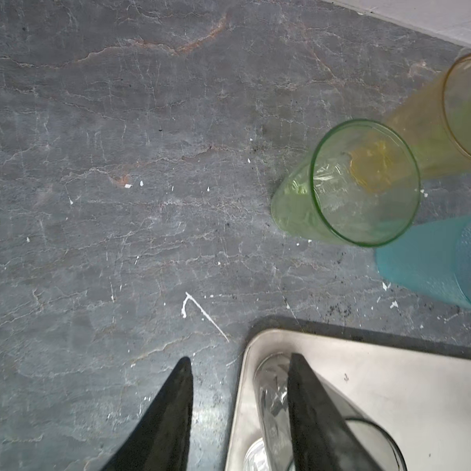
remaining stroke from the jaw tips to the dimple-patterned teal tumbler @ <460, 259> - 4.7 inches.
lateral move to align with the dimple-patterned teal tumbler @ <460, 259> - 7.2 inches to the right.
